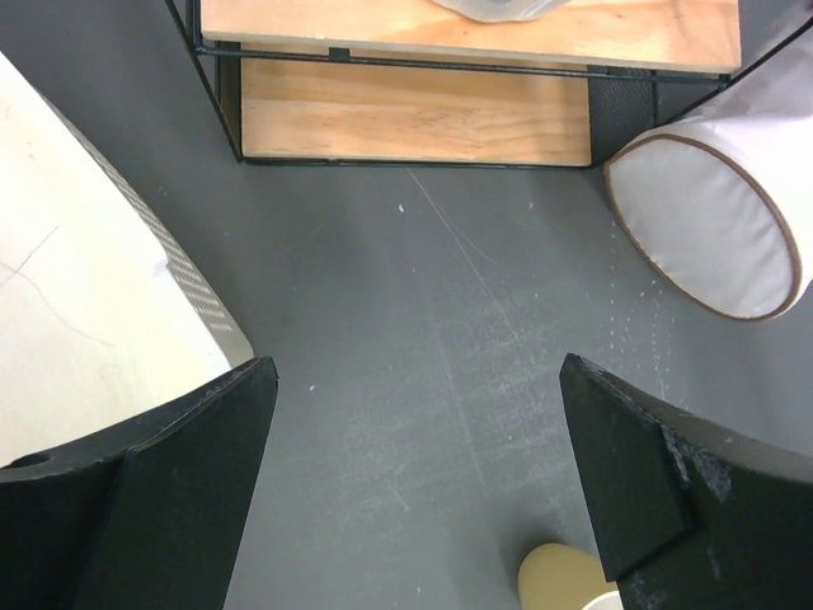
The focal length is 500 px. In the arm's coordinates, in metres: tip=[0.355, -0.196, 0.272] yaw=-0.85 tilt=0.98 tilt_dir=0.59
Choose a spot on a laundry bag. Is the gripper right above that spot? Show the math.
Laundry bag: pixel (713, 189)
Spot straight below the gripper: (357, 359)
Offset right in the image ≈ 0.224 m
Offset up in the image ≈ 0.112 m
Image right, in the arm's axes = (cos(yaw), sin(yaw)) = (cos(-0.85), sin(-0.85)) = (0.660, -0.751)
Image up, in the arm's axes = (-sin(yaw), cos(yaw)) = (0.751, 0.660)
Move = offset right * image right + offset up * image up = 0.224 * (0.660, -0.751) + 0.112 * (0.751, 0.660) = (0.232, -0.094) m
Goal = tip + move = (0.355, -0.196) + (0.232, -0.094) = (0.587, -0.290) m
Length of the move = sqrt(0.232^2 + (-0.094)^2) = 0.250 m
Lined up (within 0.02 m)? 0.250 >= 0.02, so no
